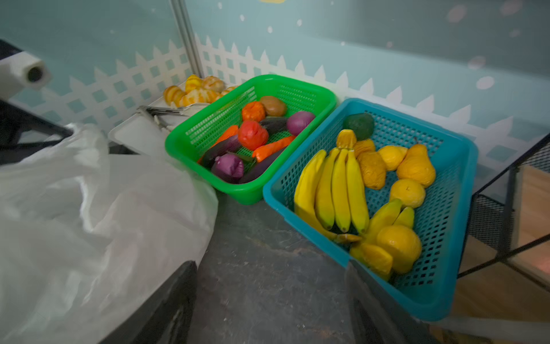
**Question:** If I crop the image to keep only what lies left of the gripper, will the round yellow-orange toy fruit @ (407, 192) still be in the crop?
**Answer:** No.

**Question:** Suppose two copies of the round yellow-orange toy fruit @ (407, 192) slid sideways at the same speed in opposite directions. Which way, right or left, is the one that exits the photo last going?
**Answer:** Left.

